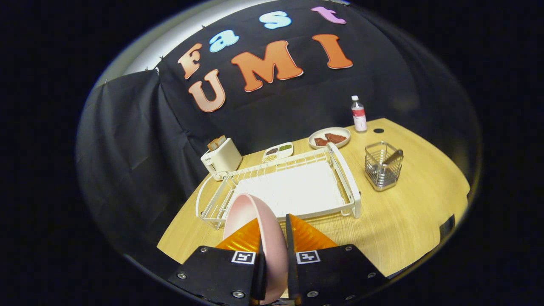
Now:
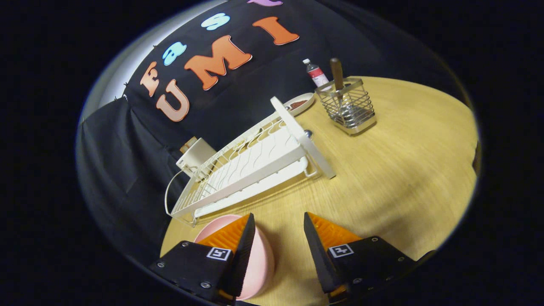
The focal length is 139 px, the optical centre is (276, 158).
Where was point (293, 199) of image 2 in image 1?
[326, 227]
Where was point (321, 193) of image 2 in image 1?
[348, 227]
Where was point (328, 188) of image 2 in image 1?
[353, 226]
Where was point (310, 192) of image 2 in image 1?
[341, 225]
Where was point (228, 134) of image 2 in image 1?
[253, 140]
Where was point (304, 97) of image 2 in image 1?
[341, 131]
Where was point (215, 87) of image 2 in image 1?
[257, 92]
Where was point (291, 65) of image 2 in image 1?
[335, 92]
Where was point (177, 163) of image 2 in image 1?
[203, 159]
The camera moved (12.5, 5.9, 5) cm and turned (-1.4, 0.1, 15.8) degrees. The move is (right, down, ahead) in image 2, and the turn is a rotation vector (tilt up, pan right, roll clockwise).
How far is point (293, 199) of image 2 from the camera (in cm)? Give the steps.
Same point in image 1: (326, 227)
Lens distortion: too large to triangulate
Depth by eye ~ 20.4 cm
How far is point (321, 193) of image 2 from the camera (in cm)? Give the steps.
Same point in image 1: (348, 227)
Lens distortion: too large to triangulate
Depth by eye ~ 18.2 cm
